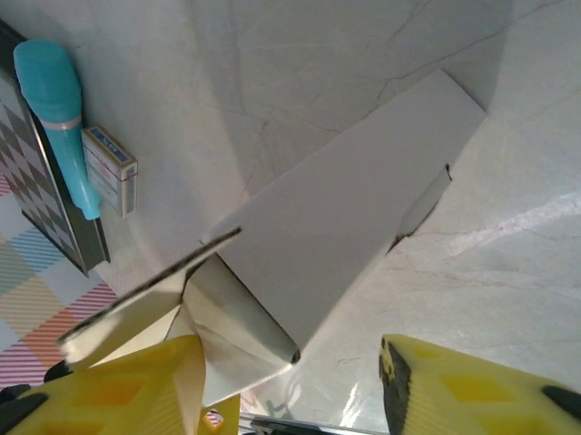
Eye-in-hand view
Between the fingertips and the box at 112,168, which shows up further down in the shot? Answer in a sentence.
In the shot, the fingertips appear further down.
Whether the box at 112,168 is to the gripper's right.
no
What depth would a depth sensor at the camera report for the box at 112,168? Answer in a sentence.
The camera is 13.5 inches from the box at 112,168.
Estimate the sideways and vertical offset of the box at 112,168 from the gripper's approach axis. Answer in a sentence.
Aligning the claw with the box at 112,168 in gripper coordinates takes 6.7 inches left and 1.4 inches down.
